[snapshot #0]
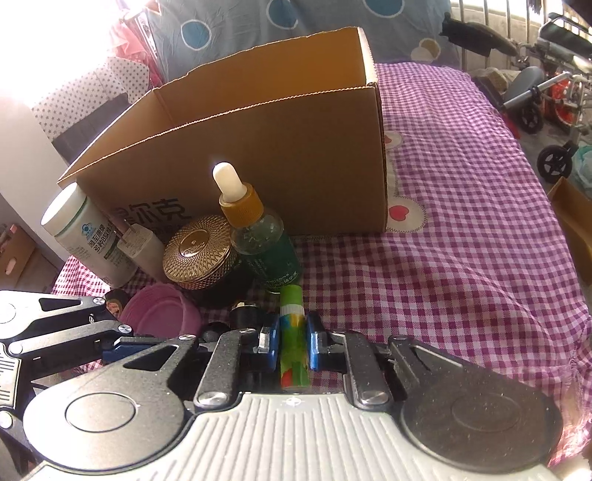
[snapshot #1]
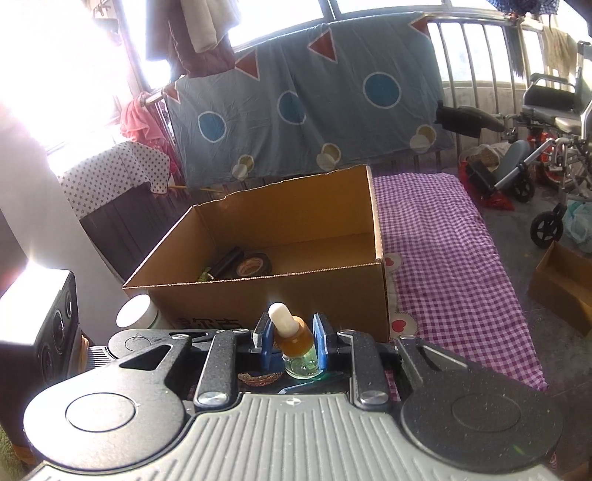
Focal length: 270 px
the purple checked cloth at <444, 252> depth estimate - 0.327 m
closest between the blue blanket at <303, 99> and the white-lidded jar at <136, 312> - the white-lidded jar
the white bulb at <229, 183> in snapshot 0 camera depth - 0.122 m
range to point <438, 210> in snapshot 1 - 0.395 m
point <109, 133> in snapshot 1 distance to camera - 1.513 m
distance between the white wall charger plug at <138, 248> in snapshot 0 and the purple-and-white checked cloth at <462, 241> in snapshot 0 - 0.232 m
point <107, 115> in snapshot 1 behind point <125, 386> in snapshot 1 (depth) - 1.479 m
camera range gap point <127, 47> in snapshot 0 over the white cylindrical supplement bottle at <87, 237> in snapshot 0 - 0.937 m
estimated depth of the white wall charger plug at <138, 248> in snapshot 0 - 0.183 m
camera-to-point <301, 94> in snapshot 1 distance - 1.319 m
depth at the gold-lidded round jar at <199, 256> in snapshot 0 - 0.162 m
